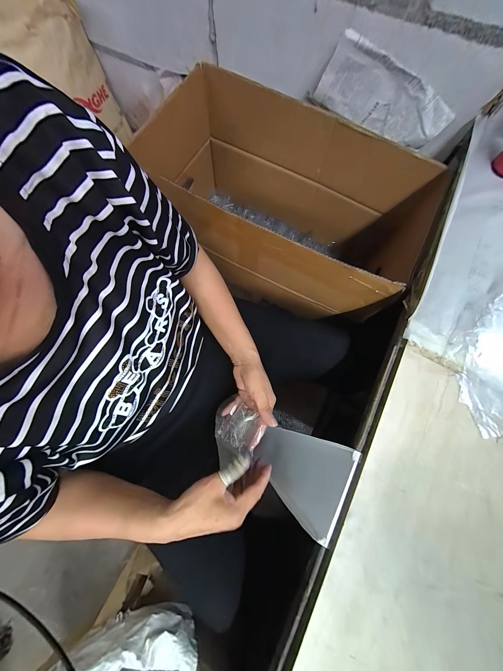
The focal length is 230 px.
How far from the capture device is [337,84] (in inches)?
19.20

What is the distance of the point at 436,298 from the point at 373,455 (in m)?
0.268

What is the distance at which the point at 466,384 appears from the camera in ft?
1.080

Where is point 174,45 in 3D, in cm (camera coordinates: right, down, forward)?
(-19.6, -74.4, 58.3)

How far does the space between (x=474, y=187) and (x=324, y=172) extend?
33.6 centimetres

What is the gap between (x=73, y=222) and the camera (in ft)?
0.599

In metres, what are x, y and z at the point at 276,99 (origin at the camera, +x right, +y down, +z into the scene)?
(0.055, -0.521, 0.502)

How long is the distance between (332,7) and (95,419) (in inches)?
32.69

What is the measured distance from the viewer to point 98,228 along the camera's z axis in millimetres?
199

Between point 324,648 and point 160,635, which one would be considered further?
point 160,635

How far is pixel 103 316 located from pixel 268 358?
319 mm

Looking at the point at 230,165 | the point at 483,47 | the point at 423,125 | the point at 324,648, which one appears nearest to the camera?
the point at 324,648

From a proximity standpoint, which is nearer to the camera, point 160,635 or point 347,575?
point 347,575

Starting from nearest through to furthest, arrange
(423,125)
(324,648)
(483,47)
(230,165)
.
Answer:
(324,648)
(483,47)
(423,125)
(230,165)

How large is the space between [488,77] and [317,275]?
518 mm

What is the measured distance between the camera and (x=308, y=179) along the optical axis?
0.653 metres

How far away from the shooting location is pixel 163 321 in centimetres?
28.7

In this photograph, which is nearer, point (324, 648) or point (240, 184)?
point (324, 648)

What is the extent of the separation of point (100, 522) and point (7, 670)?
129.1 centimetres

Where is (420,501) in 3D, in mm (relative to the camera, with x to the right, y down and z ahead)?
(211, 208, 284)

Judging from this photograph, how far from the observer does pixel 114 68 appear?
67.1cm

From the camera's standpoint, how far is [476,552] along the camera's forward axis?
27.3 cm

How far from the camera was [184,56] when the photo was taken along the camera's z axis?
0.583m
